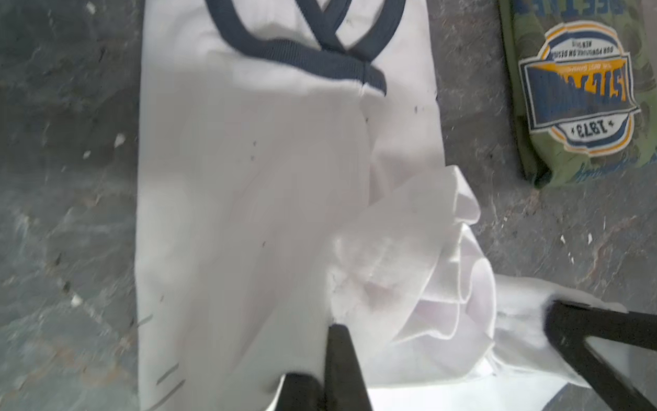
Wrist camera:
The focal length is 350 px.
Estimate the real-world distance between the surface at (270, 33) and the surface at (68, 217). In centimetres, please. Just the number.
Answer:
15.5
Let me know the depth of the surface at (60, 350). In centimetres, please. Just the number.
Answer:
18.0
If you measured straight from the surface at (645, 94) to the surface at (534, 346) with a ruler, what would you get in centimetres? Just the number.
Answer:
35.3
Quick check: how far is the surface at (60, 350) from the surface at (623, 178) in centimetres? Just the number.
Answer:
54.6
